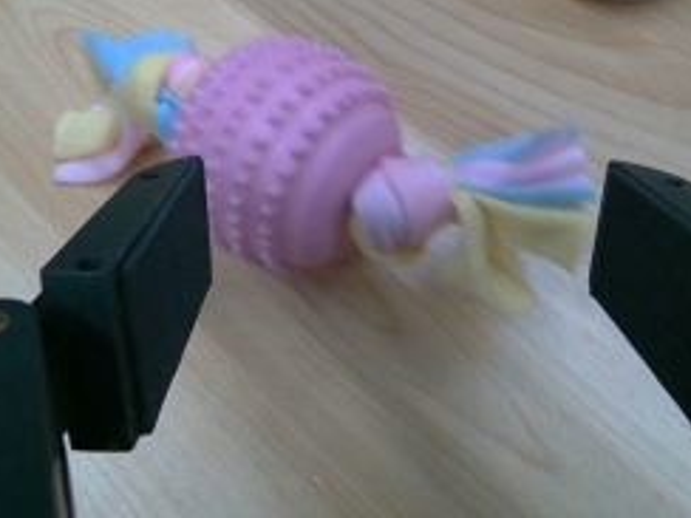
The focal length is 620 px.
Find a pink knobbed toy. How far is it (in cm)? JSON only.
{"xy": [278, 111], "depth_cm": 12.9}
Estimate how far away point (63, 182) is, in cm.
18.6
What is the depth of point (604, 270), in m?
0.098
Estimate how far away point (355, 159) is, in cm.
13.1
